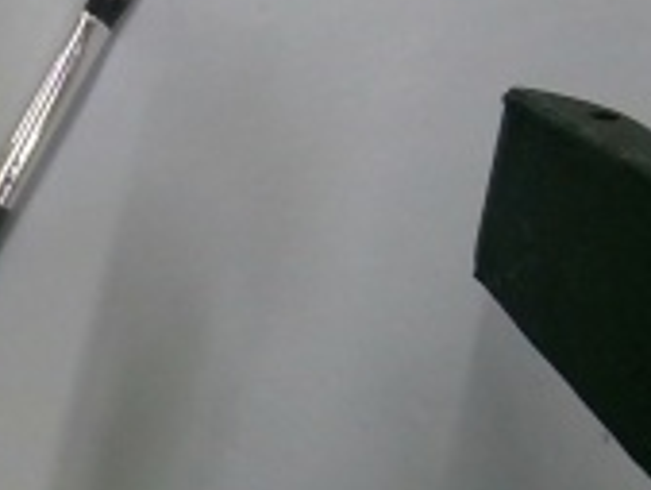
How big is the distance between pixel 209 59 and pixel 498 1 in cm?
5.4

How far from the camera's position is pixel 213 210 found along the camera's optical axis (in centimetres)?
15.7

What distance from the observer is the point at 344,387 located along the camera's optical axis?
155 mm

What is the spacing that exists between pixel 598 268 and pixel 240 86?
3.28 inches

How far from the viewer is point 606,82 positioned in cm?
16.3

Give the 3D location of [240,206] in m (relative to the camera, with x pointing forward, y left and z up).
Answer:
(0.158, 0.016, 0.007)

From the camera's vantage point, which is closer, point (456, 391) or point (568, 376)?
point (568, 376)

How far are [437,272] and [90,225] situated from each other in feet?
0.21

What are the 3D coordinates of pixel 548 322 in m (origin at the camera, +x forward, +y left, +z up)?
(0.106, -0.025, -0.009)

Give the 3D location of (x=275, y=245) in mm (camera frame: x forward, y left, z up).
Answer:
(157, 10, 0)

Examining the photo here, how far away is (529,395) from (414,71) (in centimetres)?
6.1

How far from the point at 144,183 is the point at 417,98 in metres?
0.05

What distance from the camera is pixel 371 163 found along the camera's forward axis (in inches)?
6.28

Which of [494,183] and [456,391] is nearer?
[494,183]

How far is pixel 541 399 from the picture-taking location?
6.18 inches

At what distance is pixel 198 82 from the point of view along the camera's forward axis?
0.16 metres

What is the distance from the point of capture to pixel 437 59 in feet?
0.53

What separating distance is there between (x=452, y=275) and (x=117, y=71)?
0.242 ft

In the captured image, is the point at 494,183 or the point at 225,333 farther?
the point at 225,333

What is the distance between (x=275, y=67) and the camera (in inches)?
6.31

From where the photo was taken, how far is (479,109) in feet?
0.53
